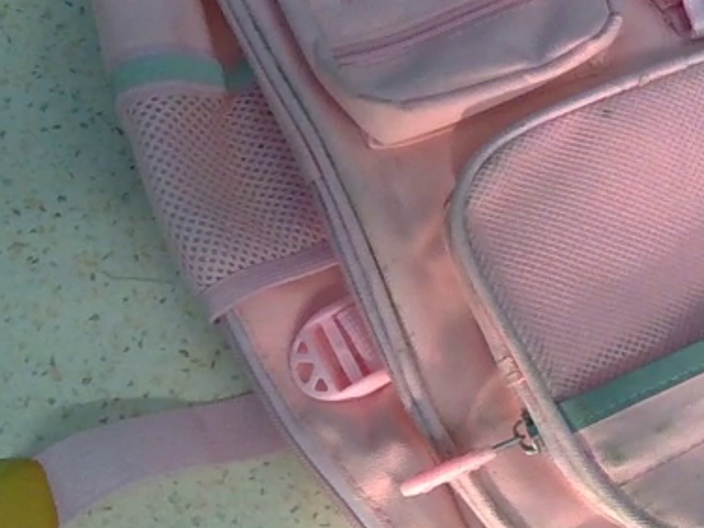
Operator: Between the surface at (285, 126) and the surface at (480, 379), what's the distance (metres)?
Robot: Roughly 0.11 metres in a straight line.
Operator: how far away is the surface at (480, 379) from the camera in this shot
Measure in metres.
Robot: 0.23 metres or so.
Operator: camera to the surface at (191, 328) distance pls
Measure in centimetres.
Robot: About 29 centimetres from the camera.
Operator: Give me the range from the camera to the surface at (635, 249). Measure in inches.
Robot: Its depth is about 9 inches.
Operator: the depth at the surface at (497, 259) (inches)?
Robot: Roughly 9 inches from the viewpoint.
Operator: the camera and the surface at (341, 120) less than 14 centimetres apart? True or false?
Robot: false
